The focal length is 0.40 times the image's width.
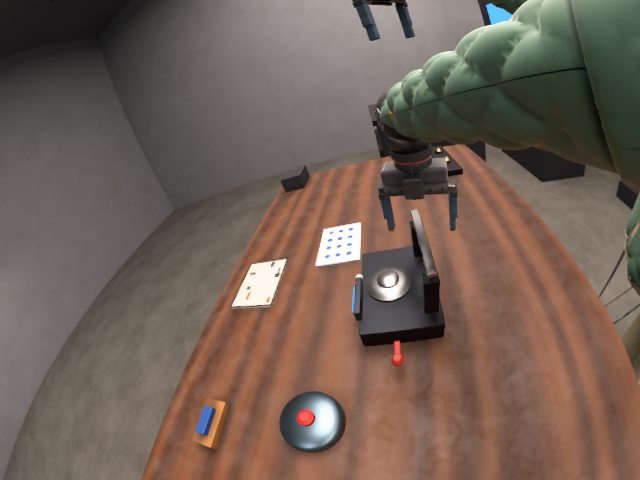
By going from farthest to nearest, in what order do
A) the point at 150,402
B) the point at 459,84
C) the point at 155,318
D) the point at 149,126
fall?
the point at 149,126 > the point at 155,318 > the point at 150,402 > the point at 459,84

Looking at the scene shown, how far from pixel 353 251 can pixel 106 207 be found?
5.08 metres

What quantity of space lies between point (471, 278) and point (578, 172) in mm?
2907

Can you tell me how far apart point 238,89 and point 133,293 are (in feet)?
11.70

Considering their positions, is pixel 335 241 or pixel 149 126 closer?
pixel 335 241

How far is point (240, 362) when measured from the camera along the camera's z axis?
49.0 centimetres

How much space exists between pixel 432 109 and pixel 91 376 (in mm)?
3316

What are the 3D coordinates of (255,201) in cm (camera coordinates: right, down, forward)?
(-98.0, -58.5, 374.7)

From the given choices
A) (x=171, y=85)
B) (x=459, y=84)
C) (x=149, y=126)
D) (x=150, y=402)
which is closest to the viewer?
(x=459, y=84)

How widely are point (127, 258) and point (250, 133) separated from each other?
336.4 centimetres

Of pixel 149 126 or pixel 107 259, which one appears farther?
pixel 149 126

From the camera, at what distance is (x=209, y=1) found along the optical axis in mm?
2598

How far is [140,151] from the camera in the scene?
442.7 centimetres

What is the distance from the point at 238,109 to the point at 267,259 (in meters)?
4.03

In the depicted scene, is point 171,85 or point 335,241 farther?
point 171,85

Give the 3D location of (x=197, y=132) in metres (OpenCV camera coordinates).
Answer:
(-2.335, -2.049, 4.158)

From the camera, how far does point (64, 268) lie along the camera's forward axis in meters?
2.60

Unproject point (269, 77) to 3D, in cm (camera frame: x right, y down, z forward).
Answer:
(-81.1, -261.0, 345.1)

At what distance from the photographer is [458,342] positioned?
1.232 feet

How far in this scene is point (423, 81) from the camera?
0.17 metres

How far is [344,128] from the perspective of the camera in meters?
3.84

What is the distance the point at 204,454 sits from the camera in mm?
320

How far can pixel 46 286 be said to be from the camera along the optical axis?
221.9 centimetres
